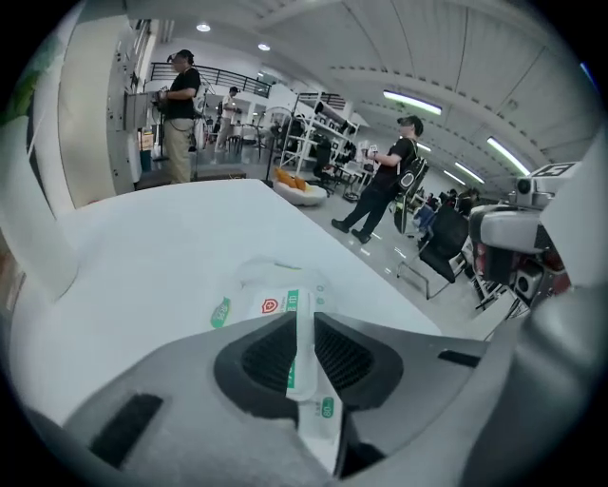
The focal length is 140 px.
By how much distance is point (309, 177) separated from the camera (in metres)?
3.355

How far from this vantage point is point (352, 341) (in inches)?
2.50

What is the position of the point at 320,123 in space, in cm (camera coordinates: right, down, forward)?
(36.1, -261.2, 259.4)

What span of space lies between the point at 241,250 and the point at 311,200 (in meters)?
2.124

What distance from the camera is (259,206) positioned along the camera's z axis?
1.200 feet

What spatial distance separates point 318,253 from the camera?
0.281 meters

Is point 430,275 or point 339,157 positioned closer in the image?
point 430,275

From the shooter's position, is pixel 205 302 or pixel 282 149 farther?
pixel 282 149

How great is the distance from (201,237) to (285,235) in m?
0.163

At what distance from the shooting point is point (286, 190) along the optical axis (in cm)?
207.9

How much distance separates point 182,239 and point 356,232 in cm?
209.1

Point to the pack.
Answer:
(271, 305)

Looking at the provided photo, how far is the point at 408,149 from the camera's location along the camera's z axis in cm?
113.5

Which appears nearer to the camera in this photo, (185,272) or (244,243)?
(185,272)

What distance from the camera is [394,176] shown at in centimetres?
132.1

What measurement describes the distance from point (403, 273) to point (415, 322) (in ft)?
6.222

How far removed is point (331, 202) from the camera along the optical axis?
2.927m

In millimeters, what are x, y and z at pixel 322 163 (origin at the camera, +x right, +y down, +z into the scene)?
(437, -1884, 3131)
